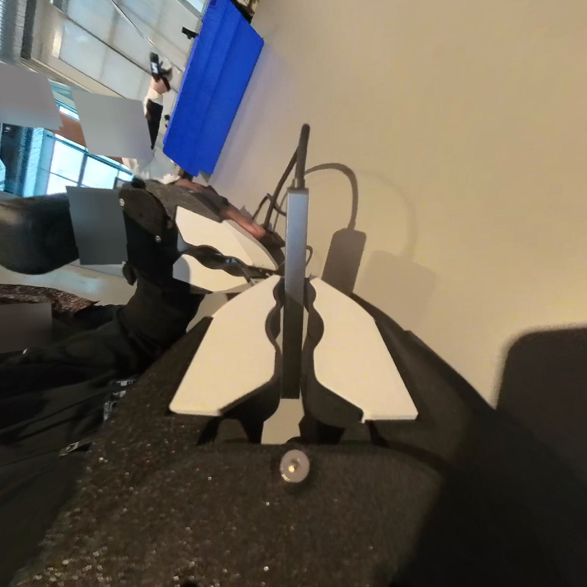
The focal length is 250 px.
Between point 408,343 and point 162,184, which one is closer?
point 408,343

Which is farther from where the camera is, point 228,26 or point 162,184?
point 228,26

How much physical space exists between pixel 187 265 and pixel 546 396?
22.8cm

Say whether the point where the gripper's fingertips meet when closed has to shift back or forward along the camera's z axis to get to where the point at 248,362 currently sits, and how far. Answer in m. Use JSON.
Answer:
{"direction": "back", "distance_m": 0.068}

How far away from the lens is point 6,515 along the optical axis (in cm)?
21.9

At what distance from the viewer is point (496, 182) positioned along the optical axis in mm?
104

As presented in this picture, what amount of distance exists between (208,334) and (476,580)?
0.260ft

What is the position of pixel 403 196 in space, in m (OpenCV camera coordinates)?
(0.062, -0.055, 0.139)

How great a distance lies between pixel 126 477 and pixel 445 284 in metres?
0.125

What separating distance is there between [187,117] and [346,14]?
35.0 cm

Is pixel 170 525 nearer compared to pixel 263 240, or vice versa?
pixel 170 525

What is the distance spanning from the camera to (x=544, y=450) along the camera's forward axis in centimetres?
7.5

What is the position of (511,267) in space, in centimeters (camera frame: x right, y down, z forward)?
(8.2, -1.0, 9.3)

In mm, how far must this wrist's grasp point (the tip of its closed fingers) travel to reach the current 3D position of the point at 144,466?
107

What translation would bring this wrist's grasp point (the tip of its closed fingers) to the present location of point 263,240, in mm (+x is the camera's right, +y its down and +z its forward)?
(-30, -43, 106)

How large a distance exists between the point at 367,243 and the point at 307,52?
0.296 m

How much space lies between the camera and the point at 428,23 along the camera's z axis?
155mm

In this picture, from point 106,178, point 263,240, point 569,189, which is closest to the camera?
point 569,189

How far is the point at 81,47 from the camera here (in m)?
4.269

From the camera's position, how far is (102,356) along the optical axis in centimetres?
38.5

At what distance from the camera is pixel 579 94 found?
8.9 cm

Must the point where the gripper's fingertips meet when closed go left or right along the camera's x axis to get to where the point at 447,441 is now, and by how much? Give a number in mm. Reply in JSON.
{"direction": "right", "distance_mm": 36}

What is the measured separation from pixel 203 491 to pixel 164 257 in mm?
213

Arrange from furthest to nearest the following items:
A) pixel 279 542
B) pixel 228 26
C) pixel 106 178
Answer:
pixel 106 178 > pixel 228 26 > pixel 279 542

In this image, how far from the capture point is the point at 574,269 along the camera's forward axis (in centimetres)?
8.0

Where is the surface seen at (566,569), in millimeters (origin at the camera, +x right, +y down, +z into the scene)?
(74, 75, 67)

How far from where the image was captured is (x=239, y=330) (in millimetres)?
86
